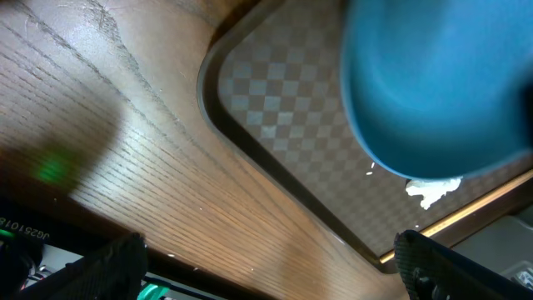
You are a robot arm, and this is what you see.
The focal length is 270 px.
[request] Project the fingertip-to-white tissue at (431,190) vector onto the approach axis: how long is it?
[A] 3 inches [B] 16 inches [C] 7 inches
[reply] [C]
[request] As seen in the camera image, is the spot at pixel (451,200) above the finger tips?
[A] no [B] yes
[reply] [B]
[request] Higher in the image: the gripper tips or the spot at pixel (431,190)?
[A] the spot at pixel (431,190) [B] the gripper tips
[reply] [A]
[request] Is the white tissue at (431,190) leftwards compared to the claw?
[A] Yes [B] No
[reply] [B]
